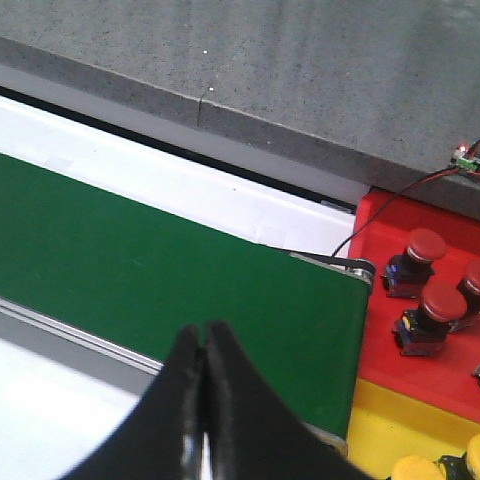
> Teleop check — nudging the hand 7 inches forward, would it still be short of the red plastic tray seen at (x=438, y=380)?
Yes
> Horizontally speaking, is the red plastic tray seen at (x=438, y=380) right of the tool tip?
Yes
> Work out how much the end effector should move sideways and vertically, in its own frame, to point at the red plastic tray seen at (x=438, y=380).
8.6 inches to the right, 8.9 inches down
